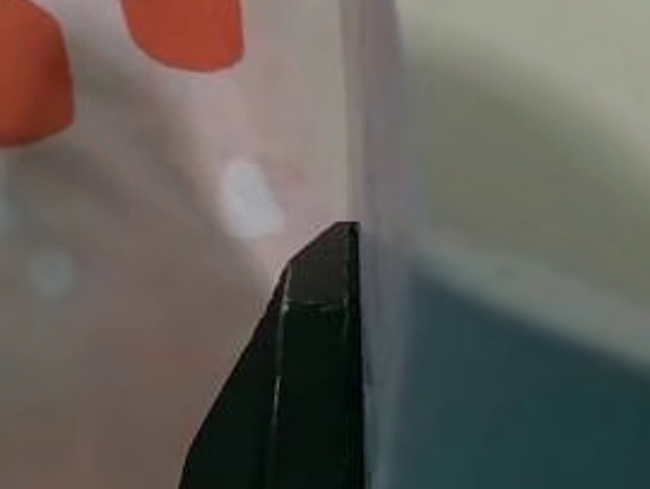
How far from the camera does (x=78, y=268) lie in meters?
0.254

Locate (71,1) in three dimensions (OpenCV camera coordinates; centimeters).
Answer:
(-7.2, -6.9, 26.9)

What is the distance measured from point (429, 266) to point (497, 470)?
0.013 meters

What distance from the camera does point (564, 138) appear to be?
0.205 feet

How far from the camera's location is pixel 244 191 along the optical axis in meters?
0.284

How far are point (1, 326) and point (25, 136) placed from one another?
0.050m

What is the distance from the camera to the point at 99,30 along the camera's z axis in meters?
0.271

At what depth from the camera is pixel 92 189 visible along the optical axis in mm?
260

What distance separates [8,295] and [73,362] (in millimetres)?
23

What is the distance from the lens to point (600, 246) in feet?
0.190

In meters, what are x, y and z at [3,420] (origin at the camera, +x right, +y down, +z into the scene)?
(-0.077, 0.042, 0.240)

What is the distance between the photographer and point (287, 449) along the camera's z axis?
0.240ft

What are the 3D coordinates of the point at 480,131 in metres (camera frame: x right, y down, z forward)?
(0.010, -0.007, 0.063)

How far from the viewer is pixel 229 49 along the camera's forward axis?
294 mm

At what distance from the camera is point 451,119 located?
63 mm
